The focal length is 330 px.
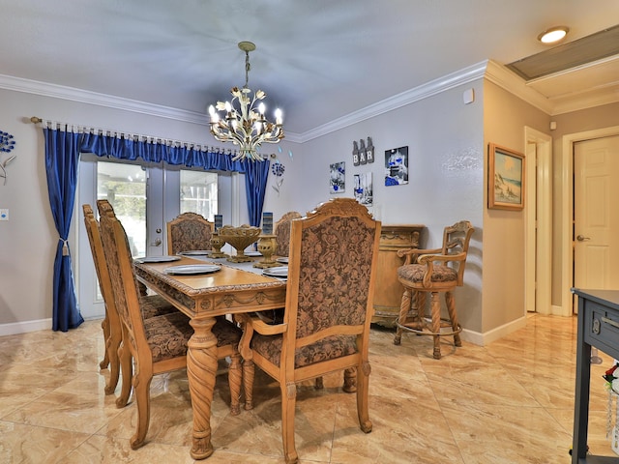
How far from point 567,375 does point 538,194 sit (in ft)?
7.36

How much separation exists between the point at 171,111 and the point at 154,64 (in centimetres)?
114

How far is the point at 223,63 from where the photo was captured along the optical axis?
276 cm

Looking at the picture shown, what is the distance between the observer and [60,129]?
3264 mm

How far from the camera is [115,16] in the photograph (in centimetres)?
213

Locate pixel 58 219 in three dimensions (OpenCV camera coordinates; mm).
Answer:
(-2511, -121, 3262)

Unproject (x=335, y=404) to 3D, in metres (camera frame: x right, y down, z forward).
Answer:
(0.15, 1.01, 1.90)

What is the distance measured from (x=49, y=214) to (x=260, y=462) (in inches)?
129

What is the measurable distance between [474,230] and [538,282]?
173cm

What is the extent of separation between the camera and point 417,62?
2.76m

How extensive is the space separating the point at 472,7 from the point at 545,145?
2.33 meters

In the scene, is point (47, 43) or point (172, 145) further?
point (172, 145)

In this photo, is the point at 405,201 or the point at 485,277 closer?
the point at 485,277

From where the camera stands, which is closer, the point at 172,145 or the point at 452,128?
the point at 452,128

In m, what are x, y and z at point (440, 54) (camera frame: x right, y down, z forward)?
(1.06, -1.43, 2.63)

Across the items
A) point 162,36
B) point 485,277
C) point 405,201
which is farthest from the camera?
point 405,201

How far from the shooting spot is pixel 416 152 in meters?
3.35

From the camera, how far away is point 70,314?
10.7ft

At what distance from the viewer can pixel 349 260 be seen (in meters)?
1.47

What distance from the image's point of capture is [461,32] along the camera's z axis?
2.32 m

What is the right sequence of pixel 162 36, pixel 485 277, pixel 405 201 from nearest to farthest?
pixel 162 36
pixel 485 277
pixel 405 201

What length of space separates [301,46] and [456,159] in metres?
1.68

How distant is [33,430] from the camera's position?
1651mm
